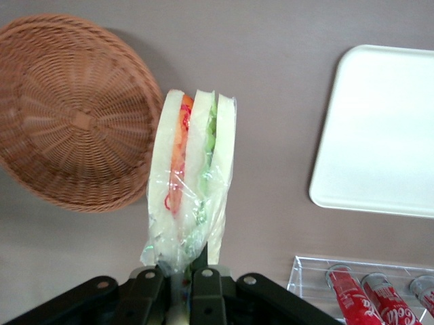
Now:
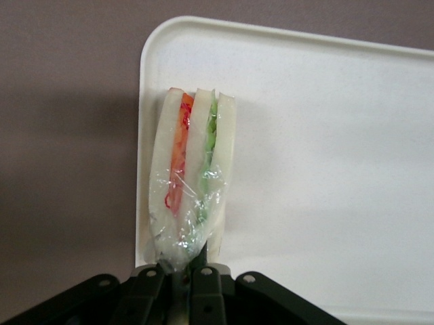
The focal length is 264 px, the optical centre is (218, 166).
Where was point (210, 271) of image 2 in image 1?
on the gripper
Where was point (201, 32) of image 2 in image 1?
[368, 49]
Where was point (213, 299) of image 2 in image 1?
on the gripper
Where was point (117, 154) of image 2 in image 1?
[313, 112]
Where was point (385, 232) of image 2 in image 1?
out of view
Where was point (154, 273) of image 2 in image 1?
on the gripper
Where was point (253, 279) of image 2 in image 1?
on the gripper
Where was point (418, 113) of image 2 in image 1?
out of view
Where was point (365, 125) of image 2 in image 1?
out of view
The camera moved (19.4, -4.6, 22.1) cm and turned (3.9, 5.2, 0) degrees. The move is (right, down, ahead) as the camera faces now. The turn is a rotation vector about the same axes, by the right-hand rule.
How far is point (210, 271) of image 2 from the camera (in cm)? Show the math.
Match in image 1: it moves with the camera, so can't triangulate
Estimated depth: about 11.8 cm
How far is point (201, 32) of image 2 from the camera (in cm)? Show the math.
Match in image 1: (368, 49)
Lens distortion: small
With the camera's turn undone = (368, 49) rotated by (-3.9, -5.2, 0) degrees = (334, 75)
Shift in x = 334 - 201 = 133 px
Pixels from centre = 334 - 218 = 116 px
Depth = (focal length * move right - pixels from centre * move ahead) / shift = (264 * 19.4 - 116 * 22.1) / 133 = (5121.6 - 2563.6) / 133 = 2558 / 133 = 19.2 cm
